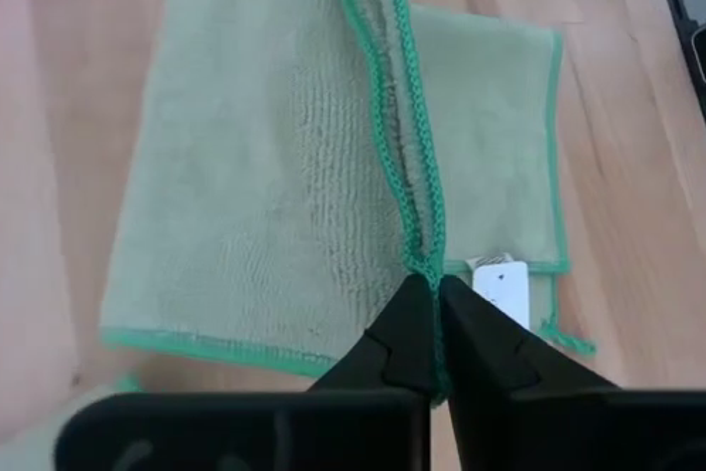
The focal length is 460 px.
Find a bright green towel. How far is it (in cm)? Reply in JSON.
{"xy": [272, 241], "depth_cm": 21.2}
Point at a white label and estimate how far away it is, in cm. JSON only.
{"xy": [499, 280], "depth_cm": 25.8}
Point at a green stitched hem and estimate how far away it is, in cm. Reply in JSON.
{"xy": [213, 349], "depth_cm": 20.4}
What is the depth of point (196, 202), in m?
0.21
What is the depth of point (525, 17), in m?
0.30
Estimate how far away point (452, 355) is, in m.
0.09
